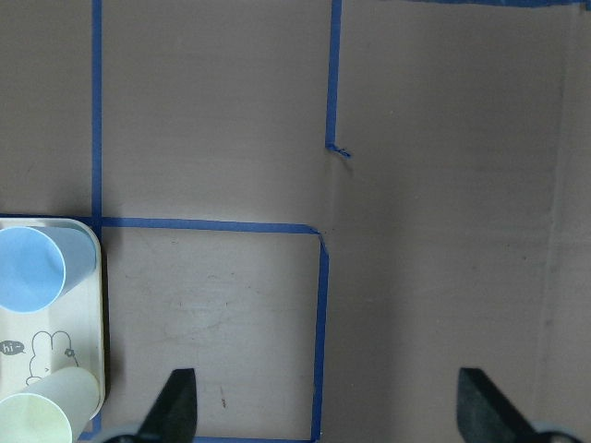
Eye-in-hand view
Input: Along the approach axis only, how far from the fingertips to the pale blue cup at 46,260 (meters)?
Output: 0.287 meters
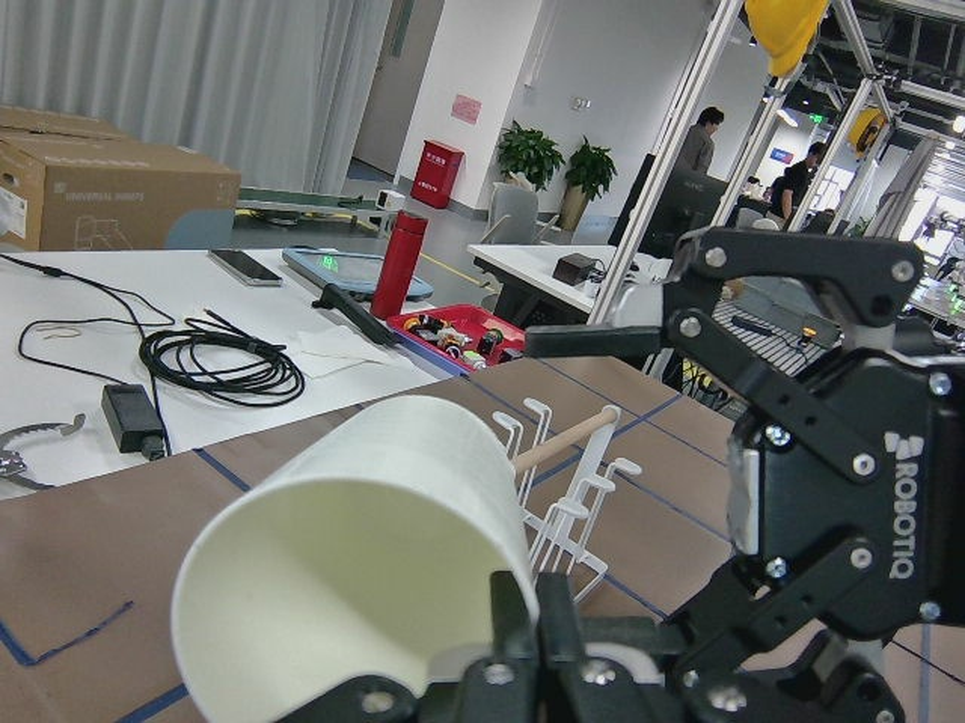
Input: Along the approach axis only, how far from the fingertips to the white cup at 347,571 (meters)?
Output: 0.035 meters
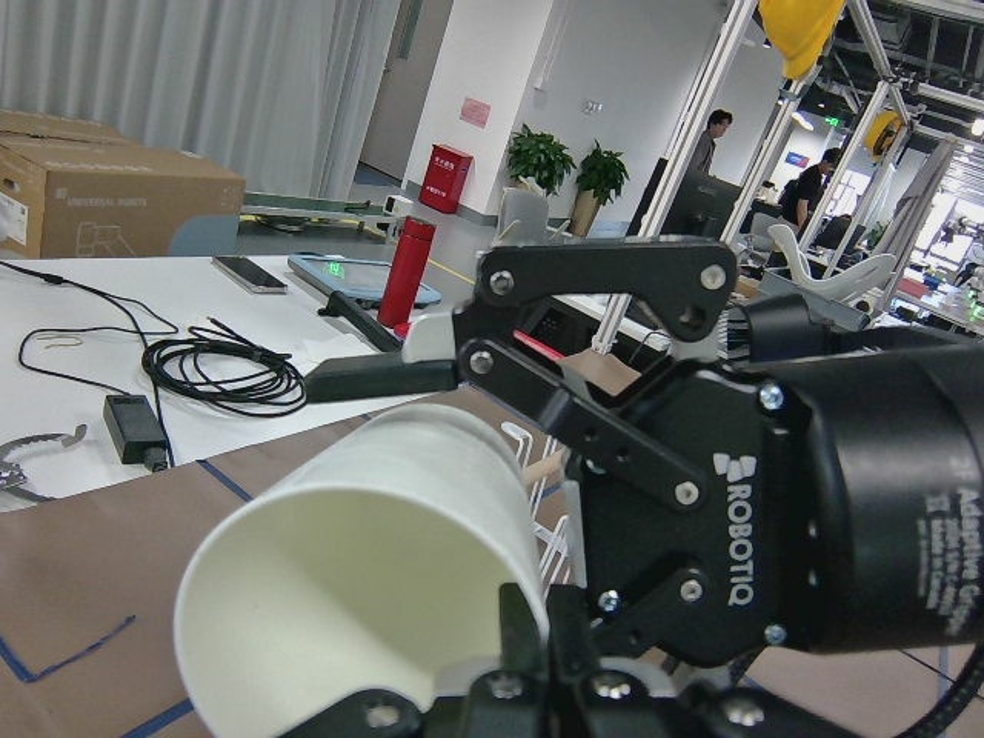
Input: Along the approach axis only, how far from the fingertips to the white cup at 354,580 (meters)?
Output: 0.033 meters
